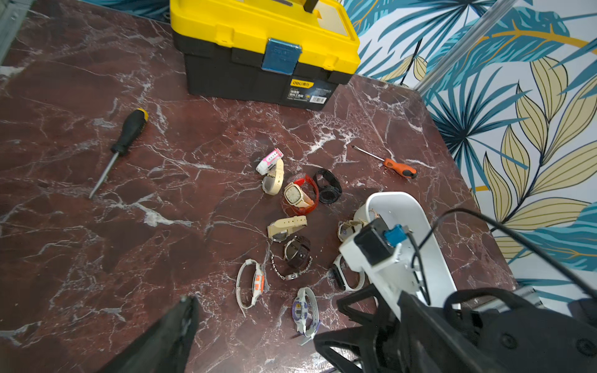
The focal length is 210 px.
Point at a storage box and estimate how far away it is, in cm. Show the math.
Position in the image: (266, 51)
Endpoints: (184, 55), (358, 55)
Size in the image = 358 - 184 = 174 px
Physical size ≈ 33.7 cm
Depth = focal length × physical size / size in the image = 210 × 33.7 / 174 = 40.7 cm
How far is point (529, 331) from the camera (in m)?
0.107
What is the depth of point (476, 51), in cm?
71.8
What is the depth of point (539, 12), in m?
0.582
